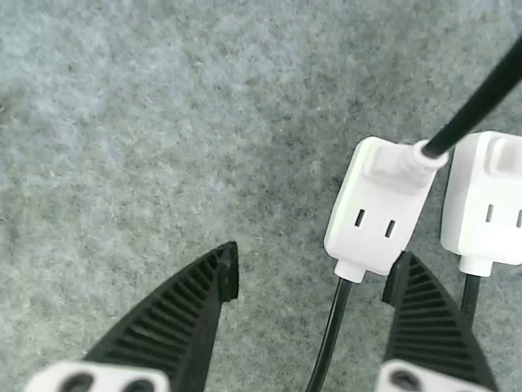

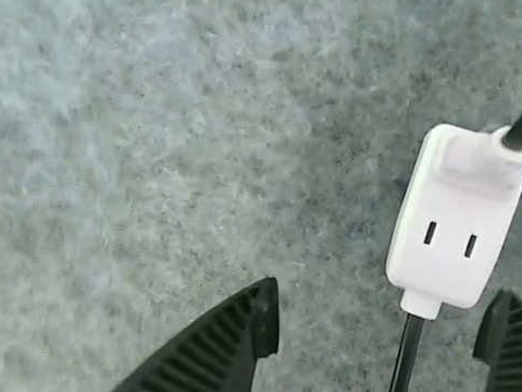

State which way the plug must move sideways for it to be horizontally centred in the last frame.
left

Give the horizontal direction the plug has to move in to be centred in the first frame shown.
left

